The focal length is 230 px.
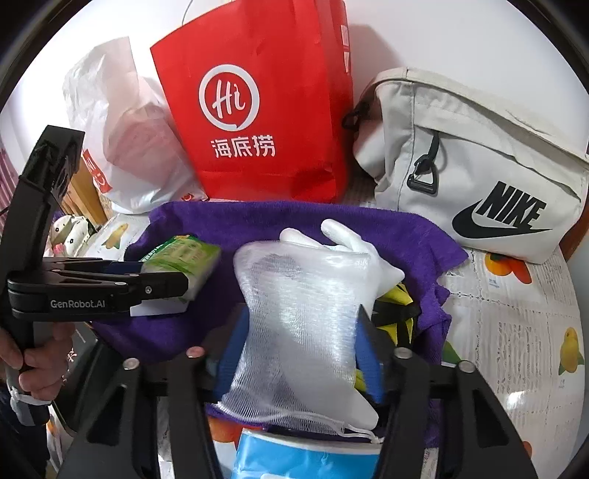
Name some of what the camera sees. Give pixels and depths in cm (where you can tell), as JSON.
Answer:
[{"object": "white mesh bag", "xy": [298, 320]}, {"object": "pack", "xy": [180, 258], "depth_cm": 18.0}, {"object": "pale grey Nike bag", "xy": [478, 172], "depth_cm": 15.6}]

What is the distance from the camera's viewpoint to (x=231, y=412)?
106mm

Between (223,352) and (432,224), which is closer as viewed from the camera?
(223,352)

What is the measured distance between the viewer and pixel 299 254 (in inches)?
5.46

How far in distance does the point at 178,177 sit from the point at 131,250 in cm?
15.5

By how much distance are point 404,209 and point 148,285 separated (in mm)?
245

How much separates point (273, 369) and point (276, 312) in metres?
0.036

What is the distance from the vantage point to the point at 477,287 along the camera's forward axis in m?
0.187

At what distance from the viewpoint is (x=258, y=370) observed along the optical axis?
0.399 feet

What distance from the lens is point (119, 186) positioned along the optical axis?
0.899ft

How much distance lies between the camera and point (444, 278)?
202 mm

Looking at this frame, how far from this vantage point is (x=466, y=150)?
0.154 metres

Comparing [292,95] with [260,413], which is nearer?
[260,413]

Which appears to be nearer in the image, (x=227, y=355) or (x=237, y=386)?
(x=227, y=355)

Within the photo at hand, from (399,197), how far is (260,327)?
0.189 meters

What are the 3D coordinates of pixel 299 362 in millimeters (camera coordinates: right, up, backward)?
(0, -64, -119)

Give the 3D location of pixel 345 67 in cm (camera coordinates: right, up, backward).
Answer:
(5.5, 21.6, -19.8)

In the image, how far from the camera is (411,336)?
0.137 m
